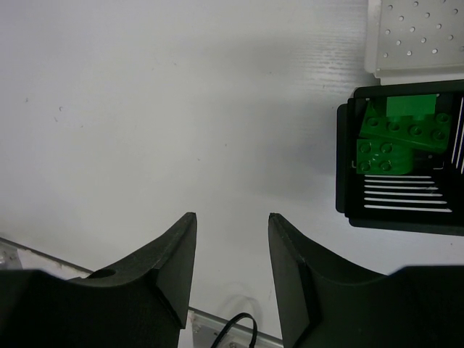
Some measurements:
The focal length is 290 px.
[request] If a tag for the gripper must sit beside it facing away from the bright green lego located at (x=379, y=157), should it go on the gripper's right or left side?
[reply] left
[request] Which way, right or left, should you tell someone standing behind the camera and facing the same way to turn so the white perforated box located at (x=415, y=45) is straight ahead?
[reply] right
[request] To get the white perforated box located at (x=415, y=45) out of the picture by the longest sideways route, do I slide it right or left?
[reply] left
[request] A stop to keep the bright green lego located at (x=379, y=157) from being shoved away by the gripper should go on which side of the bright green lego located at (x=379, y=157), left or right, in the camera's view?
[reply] right
